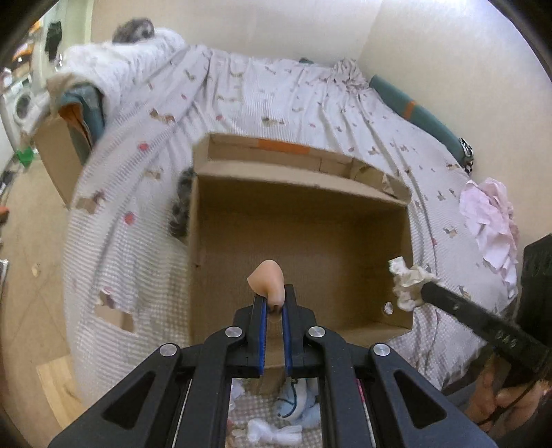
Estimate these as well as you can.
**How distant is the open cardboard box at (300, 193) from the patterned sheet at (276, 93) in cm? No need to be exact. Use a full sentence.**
distance from the patterned sheet at (276, 93) to the open cardboard box at (300, 193) is roughly 73 cm

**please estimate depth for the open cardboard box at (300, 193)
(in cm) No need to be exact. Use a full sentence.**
The camera is separated from the open cardboard box at (300, 193) by 24 cm.

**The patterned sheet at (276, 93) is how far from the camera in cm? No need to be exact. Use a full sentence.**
The estimated depth of the patterned sheet at (276, 93) from the camera is 73 cm.

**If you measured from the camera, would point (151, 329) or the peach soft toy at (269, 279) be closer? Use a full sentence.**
Of point (151, 329) and the peach soft toy at (269, 279), nearest the camera position is the peach soft toy at (269, 279).

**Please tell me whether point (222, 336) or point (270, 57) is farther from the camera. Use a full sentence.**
Of point (222, 336) and point (270, 57), the more remote from the camera is point (270, 57).

